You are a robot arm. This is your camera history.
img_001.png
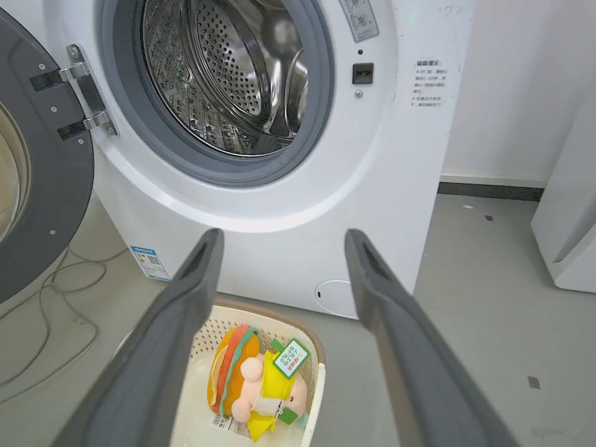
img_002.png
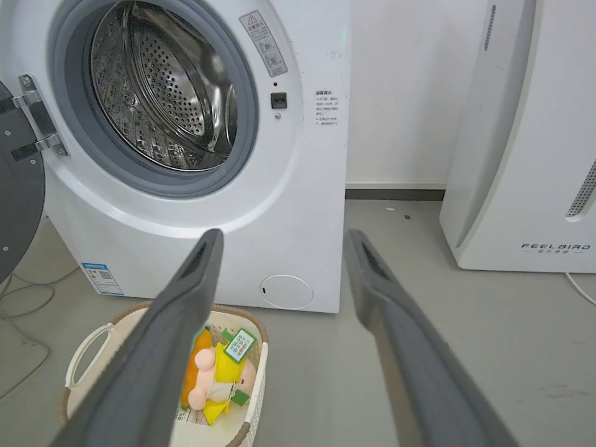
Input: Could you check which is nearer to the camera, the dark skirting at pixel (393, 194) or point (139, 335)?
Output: point (139, 335)
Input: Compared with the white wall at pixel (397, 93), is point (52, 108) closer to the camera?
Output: Yep.
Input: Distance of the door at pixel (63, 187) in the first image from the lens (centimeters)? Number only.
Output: 44.9
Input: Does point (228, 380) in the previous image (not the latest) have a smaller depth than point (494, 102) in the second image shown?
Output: Yep.
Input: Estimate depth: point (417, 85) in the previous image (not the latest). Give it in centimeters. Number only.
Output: 32.1
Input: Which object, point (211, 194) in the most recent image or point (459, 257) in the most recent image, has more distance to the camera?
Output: point (459, 257) in the most recent image
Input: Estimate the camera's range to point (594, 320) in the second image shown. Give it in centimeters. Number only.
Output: 66.6
